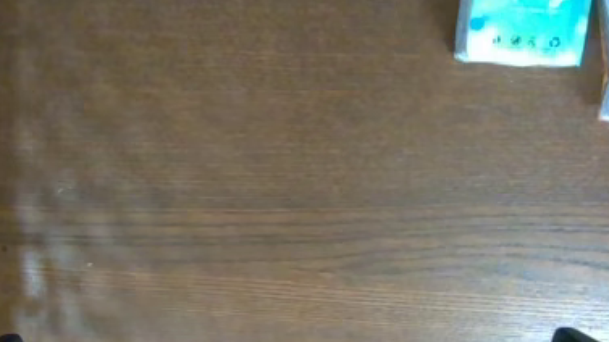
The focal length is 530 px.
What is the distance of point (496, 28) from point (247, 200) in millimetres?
151

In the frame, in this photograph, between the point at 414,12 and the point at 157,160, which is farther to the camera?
the point at 157,160

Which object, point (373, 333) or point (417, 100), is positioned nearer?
point (417, 100)

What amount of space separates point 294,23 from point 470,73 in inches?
3.68

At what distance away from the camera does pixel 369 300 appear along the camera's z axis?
293 millimetres

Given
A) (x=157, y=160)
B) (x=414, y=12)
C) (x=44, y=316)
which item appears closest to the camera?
(x=414, y=12)

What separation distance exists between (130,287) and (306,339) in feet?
0.35

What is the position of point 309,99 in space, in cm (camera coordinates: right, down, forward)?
(0.2, -3.8, 27.6)

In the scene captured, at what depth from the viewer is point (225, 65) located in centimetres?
27.6

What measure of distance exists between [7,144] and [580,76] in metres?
0.31

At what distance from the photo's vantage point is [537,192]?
0.910ft

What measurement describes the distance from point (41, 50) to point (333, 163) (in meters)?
0.17

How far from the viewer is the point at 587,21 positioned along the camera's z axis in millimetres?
236

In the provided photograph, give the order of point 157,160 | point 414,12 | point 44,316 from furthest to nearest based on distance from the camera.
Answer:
point 44,316 > point 157,160 > point 414,12

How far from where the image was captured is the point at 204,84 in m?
0.28

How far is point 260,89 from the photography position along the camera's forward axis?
0.908 feet

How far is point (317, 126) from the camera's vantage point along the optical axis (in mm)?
278

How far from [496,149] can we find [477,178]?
1.8 centimetres

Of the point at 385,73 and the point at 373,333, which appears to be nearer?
the point at 385,73

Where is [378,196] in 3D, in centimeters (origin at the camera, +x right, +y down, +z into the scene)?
(4.0, 1.3, 28.3)

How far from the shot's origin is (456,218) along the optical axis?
282 mm

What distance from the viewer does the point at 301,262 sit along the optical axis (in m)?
0.29

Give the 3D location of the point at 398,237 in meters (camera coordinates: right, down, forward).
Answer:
(0.051, 0.036, 0.286)
